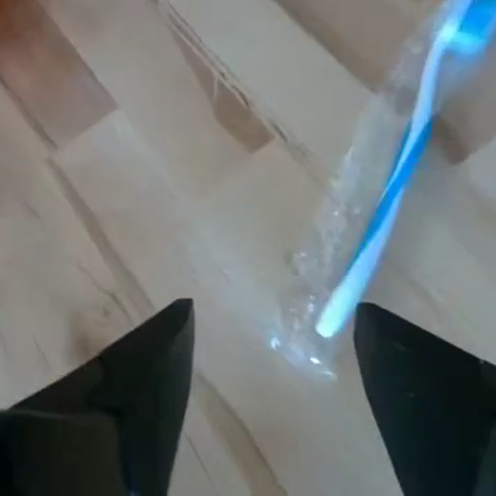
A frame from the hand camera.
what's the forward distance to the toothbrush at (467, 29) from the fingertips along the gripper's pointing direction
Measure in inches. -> 4.0
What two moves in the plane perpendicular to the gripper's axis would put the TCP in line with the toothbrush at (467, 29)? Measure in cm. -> 8.3 to the right, then 7.9 up
